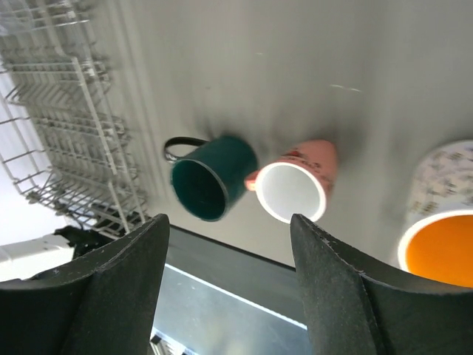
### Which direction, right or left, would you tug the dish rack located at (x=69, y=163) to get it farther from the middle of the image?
Left.

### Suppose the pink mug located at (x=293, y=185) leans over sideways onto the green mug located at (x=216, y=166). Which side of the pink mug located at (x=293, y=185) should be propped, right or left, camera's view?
Left.

